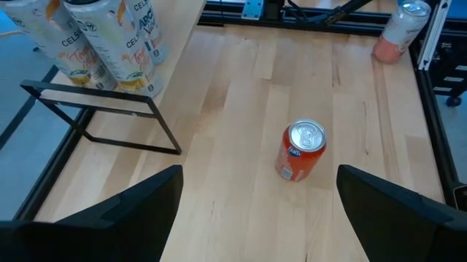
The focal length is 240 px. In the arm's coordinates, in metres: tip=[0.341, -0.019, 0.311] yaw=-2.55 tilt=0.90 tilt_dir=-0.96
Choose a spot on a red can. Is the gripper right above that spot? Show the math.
Red can: pixel (302, 148)
Spot straight below the gripper: (246, 249)
Offset right in the picture ≈ 0.079 m
Offset up in the picture ≈ 0.116 m
Picture right, in the arm's axes = (cos(yaw), sin(yaw)) = (cos(-2.55), sin(-2.55)) = (-0.830, -0.558)
Picture up, in the arm's axes = (-sin(yaw), cos(yaw)) = (0.558, -0.830)
Move = offset right · picture right + offset up · picture up = 0.079 · (-0.830, -0.558) + 0.116 · (0.558, -0.830) = (-0.001, -0.140) m
Goal = tip + move = (0.341, -0.019) + (-0.001, -0.140) = (0.340, -0.159) m
Distance to move = √((-0.001)² + (-0.140)²) = 0.140 m
Lined up (within 0.02 m)? 0.140 ≥ 0.02, so no
